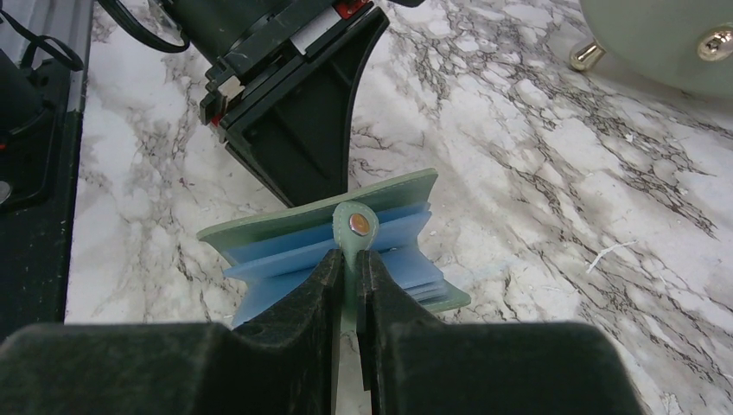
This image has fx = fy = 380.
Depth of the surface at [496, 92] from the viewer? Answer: 32.3 cm.
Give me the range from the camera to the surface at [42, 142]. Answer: 29.6 cm.
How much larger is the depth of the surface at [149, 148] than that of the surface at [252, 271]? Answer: 13.6 cm.
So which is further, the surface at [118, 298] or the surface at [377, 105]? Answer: The surface at [377, 105].
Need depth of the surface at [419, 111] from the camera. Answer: 31.0 cm.
